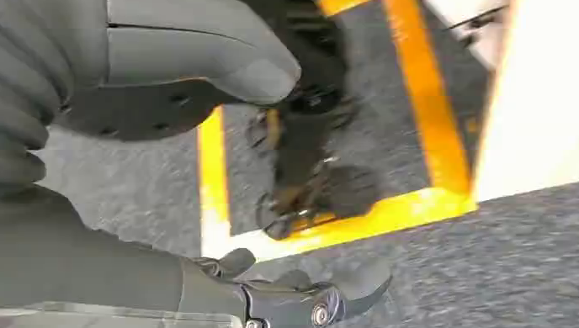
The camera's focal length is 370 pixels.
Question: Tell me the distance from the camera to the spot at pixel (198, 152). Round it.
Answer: Close to 34 inches.

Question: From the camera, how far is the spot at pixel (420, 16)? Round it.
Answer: Its depth is about 30 inches.

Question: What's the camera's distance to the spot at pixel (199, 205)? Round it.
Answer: Estimated at 32 inches.

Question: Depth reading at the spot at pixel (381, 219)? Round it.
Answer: It's 25 inches away.

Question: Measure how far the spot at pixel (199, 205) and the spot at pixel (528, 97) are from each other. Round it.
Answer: Approximately 26 inches.

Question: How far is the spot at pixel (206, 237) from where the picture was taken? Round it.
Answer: Somewhere near 31 inches.

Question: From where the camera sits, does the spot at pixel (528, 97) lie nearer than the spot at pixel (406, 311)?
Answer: Yes.

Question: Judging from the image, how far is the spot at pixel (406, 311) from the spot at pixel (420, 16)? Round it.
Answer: Approximately 23 inches.

